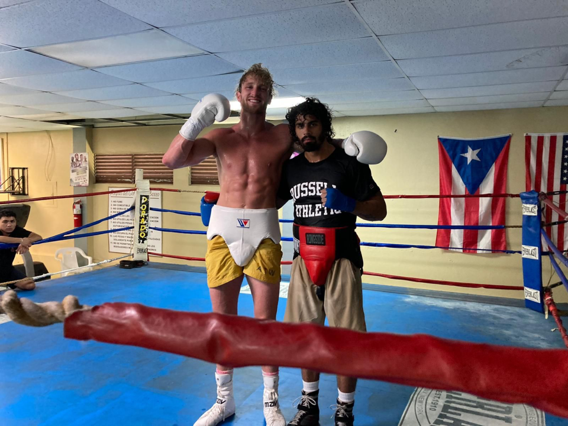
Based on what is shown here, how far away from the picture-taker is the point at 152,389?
1.90m

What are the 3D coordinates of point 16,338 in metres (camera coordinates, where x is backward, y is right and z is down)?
(-2.50, -1.60, 0.76)

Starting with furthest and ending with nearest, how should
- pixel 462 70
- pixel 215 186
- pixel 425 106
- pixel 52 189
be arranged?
pixel 52 189 > pixel 215 186 > pixel 425 106 > pixel 462 70

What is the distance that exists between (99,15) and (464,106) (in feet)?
11.4

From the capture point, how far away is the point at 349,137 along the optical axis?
1.58m

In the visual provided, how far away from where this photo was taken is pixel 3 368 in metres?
2.11

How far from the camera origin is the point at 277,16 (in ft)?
6.73

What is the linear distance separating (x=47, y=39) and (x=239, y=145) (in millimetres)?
1613

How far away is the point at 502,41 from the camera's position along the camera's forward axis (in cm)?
231

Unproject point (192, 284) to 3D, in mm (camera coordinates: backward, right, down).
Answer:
(-3721, -817, 637)

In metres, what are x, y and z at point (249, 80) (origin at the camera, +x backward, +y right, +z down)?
(-1.61, -0.13, -0.51)

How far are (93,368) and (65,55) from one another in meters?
2.02

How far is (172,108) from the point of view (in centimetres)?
473

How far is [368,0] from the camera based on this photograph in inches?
72.4

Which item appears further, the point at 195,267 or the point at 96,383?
the point at 195,267

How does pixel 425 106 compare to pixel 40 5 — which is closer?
pixel 40 5

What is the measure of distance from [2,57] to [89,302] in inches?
71.2

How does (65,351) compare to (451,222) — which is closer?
(65,351)

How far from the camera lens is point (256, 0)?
1875 millimetres

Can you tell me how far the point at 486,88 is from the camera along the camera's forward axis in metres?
3.41

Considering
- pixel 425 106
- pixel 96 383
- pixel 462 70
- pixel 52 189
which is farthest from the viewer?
pixel 52 189

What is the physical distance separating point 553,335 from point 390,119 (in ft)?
9.54

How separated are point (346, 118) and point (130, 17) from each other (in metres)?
3.20
